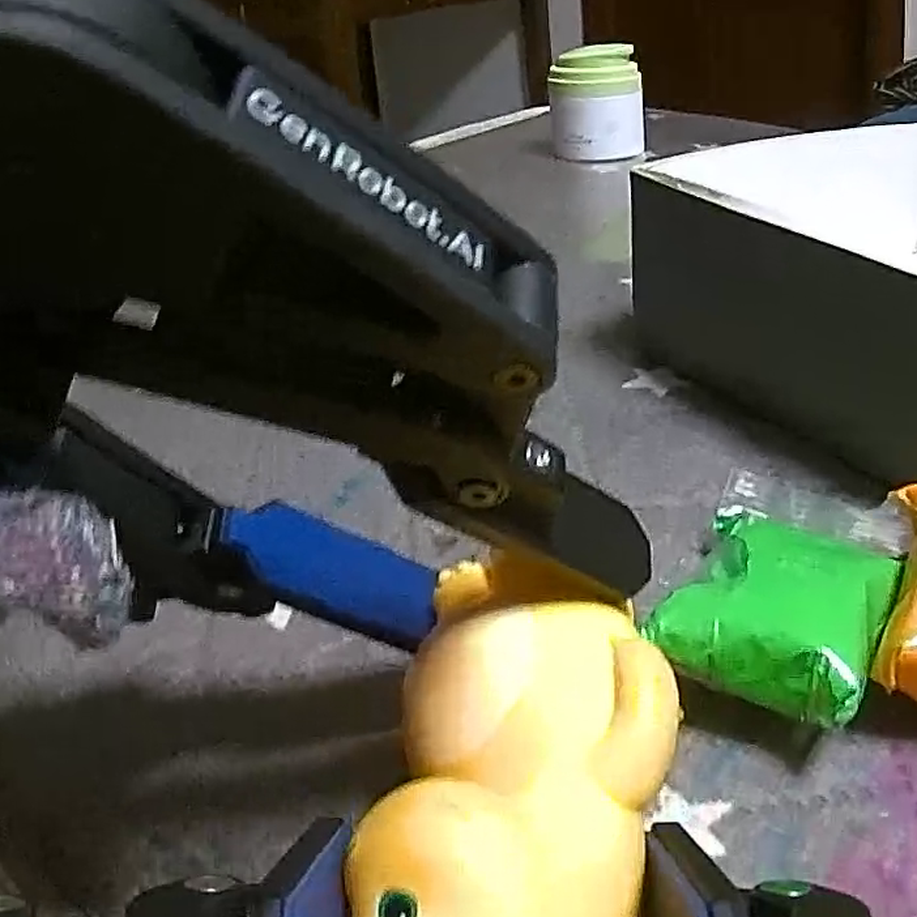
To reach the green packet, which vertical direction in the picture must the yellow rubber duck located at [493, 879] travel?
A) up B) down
A)
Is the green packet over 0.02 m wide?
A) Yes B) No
A)
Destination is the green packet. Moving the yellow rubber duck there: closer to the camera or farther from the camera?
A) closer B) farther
B)
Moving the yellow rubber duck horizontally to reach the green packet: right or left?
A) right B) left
A)
